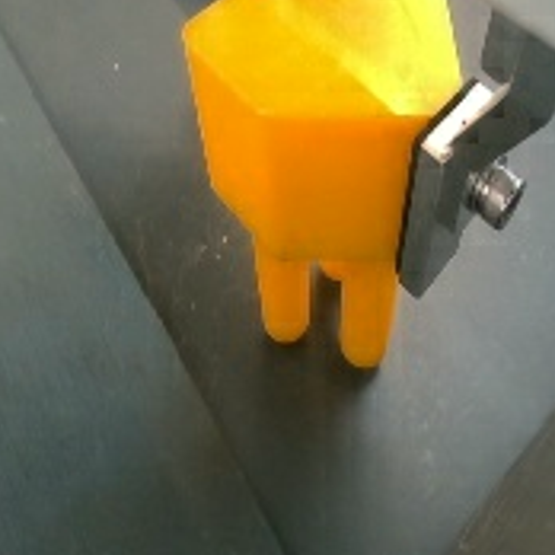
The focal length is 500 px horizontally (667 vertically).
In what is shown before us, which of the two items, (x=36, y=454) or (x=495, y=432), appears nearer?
(x=36, y=454)

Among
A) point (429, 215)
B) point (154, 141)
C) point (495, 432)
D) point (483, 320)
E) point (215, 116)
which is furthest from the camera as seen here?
point (154, 141)

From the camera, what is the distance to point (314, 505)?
0.18 metres

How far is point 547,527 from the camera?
0.14m

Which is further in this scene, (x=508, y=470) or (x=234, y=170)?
(x=508, y=470)

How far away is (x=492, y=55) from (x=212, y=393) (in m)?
0.14

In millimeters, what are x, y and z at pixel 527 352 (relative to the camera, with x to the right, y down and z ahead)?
(103, 23, 198)

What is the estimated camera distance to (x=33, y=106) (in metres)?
0.24

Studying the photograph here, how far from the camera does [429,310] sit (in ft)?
0.68

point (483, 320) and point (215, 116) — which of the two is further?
point (483, 320)

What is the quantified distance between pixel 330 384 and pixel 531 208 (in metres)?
0.12

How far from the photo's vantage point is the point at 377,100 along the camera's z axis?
11.2 cm

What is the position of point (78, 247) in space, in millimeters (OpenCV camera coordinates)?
(-76, -9, 195)

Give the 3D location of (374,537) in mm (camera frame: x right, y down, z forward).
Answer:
(34, 68, 171)

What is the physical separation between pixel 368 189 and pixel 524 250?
0.13m

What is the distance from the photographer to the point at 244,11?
0.13 m

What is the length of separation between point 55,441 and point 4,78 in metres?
0.16

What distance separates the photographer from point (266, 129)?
117mm

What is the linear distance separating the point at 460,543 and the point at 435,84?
11.1 cm

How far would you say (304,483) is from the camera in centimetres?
18.0

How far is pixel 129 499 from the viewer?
5.51 inches

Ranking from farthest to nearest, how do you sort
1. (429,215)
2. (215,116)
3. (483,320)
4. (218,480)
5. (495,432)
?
(483,320), (495,432), (218,480), (215,116), (429,215)

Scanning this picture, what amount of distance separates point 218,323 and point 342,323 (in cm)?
5.5
